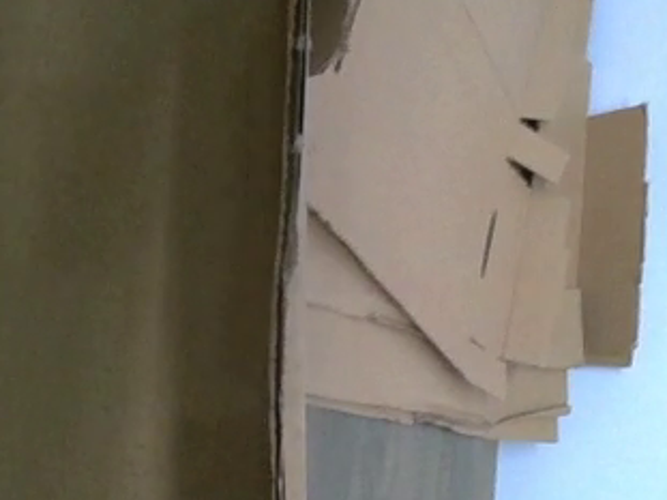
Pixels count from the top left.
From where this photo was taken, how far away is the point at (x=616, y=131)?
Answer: 24.6 in
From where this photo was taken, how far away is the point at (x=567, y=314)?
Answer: 23.2 in
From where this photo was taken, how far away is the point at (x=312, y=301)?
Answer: 14.4 in
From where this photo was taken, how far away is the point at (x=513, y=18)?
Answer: 22.3 in
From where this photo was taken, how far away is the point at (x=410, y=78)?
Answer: 17.5 in
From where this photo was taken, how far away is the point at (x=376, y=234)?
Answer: 16.1 in
